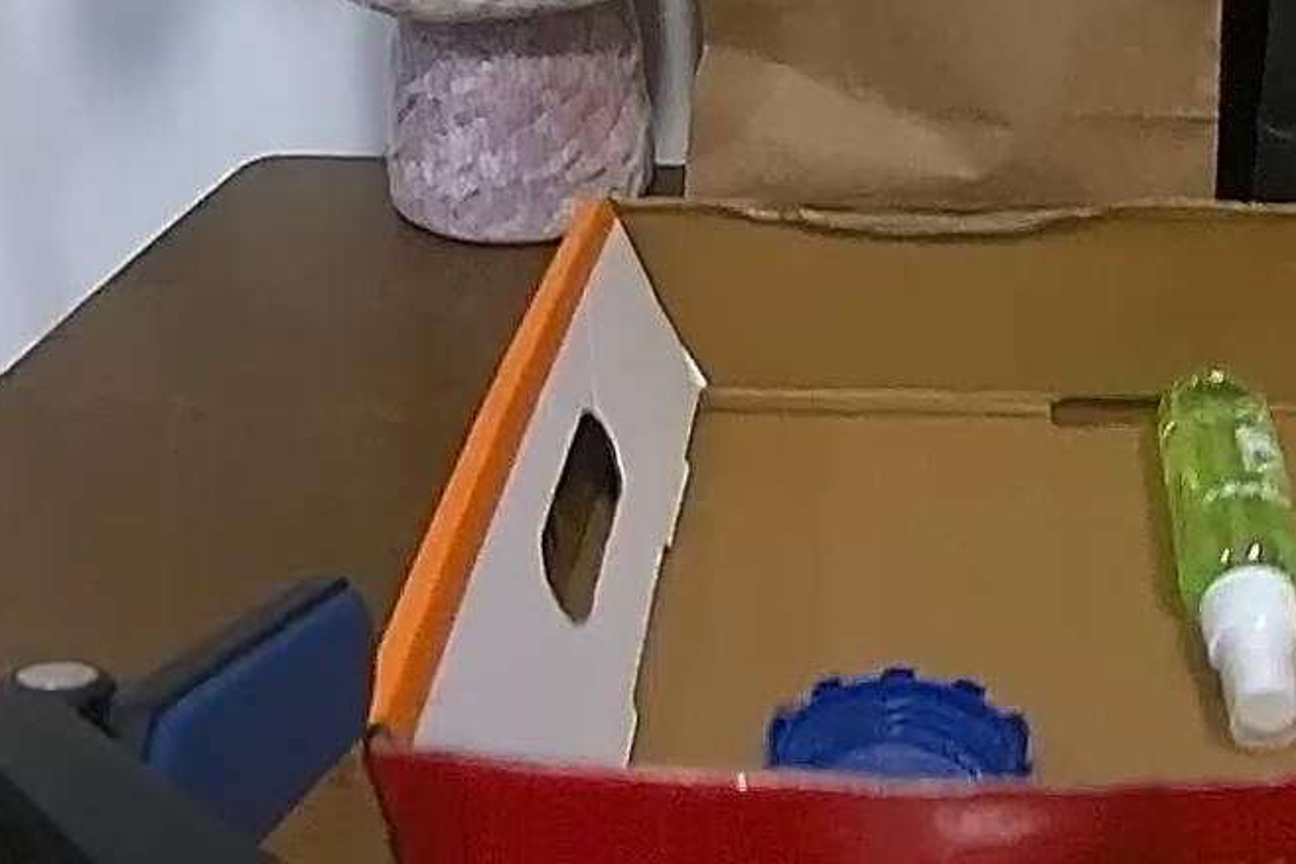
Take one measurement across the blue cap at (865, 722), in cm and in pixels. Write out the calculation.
True span ≈ 5.7 cm
Opposite edges: (771, 720), (1031, 726)
Span in pixels = √((1031 - 771)² + (726 - 720)²) = 260 px
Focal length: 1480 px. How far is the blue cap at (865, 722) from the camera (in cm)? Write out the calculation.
Depth = focal length · true span / span in pixels = 1480 · 5.7 / 260 = 32.4 cm
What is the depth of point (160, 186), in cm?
70.6
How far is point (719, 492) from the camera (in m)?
0.407
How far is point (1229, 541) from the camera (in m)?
0.341
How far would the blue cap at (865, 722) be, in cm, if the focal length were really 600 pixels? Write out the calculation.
Depth = focal length · true span / span in pixels = 600 · 5.7 / 260 = 13.2 cm
